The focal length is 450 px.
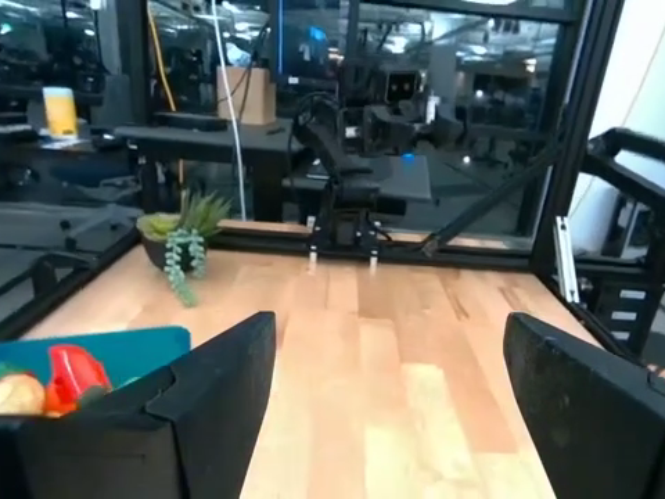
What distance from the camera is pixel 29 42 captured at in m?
3.229

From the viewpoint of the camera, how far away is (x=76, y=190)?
3189 mm

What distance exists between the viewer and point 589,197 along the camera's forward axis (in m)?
3.057

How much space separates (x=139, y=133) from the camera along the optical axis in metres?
1.082

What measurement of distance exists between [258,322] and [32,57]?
13.238ft

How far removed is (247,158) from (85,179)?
2117mm

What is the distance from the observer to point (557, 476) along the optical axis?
81 millimetres

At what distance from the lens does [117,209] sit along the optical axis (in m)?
3.079

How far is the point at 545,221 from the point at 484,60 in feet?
10.214

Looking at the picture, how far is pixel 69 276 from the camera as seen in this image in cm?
61.7

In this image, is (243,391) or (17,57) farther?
(17,57)

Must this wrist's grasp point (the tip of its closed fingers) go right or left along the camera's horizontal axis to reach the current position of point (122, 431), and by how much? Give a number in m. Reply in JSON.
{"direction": "left", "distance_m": 0.039}

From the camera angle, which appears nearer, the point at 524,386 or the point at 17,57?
the point at 524,386

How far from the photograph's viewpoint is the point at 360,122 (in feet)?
1.938

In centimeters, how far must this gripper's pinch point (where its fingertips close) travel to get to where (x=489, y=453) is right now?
34.1

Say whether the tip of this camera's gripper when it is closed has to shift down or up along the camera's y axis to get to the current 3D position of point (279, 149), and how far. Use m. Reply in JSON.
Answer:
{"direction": "up", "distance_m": 0.254}

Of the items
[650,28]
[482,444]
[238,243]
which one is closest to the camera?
[482,444]

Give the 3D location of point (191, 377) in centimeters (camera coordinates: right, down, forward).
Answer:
(-2.3, 2.1, 7.3)

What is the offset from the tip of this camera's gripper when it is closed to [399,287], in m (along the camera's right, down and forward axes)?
(0.090, 0.039, 0.586)

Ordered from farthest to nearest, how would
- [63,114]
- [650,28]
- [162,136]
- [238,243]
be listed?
[650,28]
[63,114]
[162,136]
[238,243]

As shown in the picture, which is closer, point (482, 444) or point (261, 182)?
point (482, 444)

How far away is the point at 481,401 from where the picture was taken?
45.2 cm

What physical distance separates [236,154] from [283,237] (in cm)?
33.2

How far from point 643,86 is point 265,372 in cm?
325.1

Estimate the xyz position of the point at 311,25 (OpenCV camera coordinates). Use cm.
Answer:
(-4.6, -49.5, 99.6)

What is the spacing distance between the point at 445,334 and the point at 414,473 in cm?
23.6

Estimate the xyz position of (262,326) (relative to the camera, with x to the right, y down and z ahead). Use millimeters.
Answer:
(-15, 17, 97)
